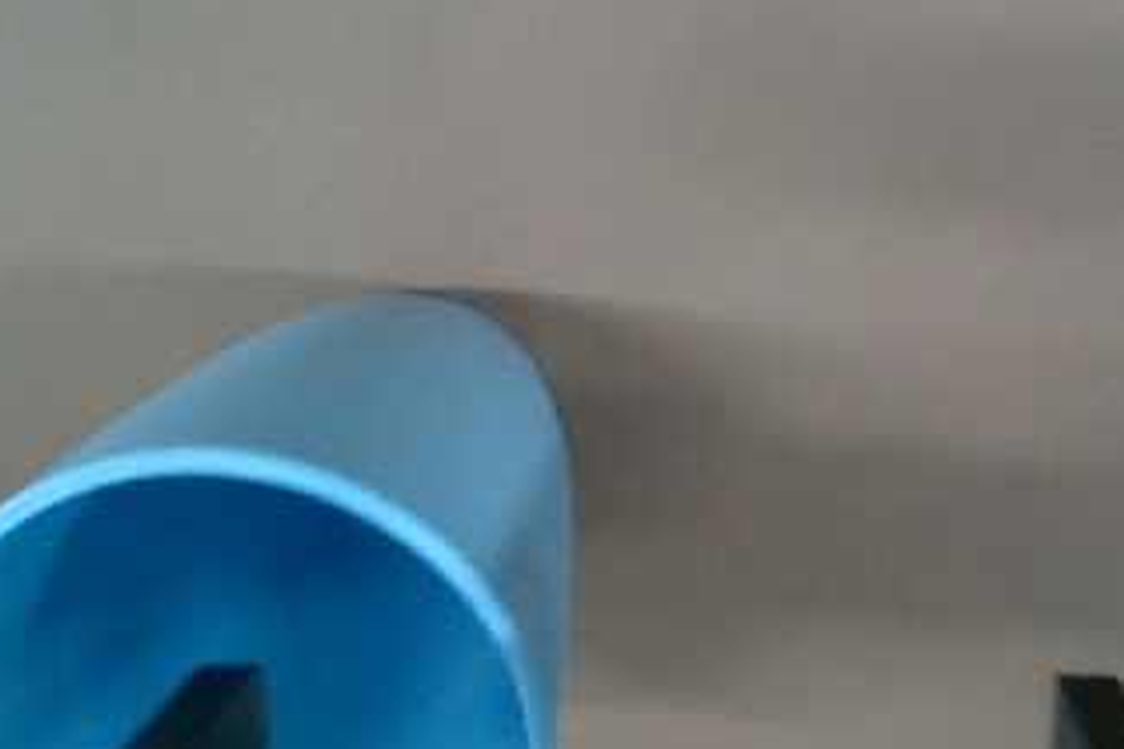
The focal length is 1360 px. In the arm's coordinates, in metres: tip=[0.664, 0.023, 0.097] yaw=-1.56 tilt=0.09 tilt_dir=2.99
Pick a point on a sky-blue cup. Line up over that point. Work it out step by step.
Sky-blue cup: pixel (306, 551)
Spot straight below the gripper: (707, 421)
Gap right in the image ≈ -0.074 m
Gap up in the image ≈ -0.019 m
Image right, in the arm's axes = (cos(yaw), sin(yaw)) = (cos(-1.56), sin(-1.56)) = (0.011, -1.000)
Image up, in the arm's axes = (-sin(yaw), cos(yaw)) = (1.000, 0.011)
Move = gap right * image right + gap up * image up = -0.074 * (0.011, -1.000) + (-0.019) * (1.000, 0.011) = (-0.020, 0.074) m
Goal = tip + move = (0.664, 0.023) + (-0.020, 0.074) = (0.644, 0.097) m
Length of the move = sqrt((-0.020)^2 + 0.074^2) = 0.077 m
Lined up before the move (within 0.02 m)? 0.077 >= 0.02, so no
